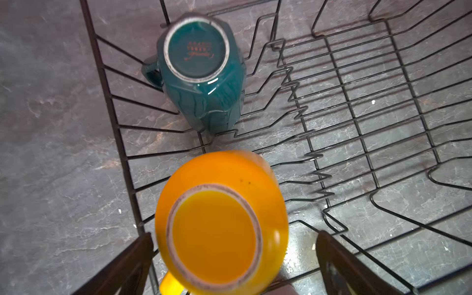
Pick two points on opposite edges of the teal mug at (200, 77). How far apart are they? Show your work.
Actual size: about 6.3 cm
Edges: (173, 103), (236, 43)
Size in pixels = sqrt((236 - 173)^2 + (103 - 43)^2) = 87 px
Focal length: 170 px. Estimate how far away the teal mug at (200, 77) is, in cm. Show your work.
Depth = focal length * actual size / size in pixels = 170 * 6.3 / 87 = 12.3 cm
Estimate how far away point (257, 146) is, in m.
0.256
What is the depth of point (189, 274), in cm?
8.7
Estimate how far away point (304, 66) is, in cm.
27.4
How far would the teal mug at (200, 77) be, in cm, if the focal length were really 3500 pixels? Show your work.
Depth = focal length * actual size / size in pixels = 3500 * 6.3 / 87 = 253.4 cm
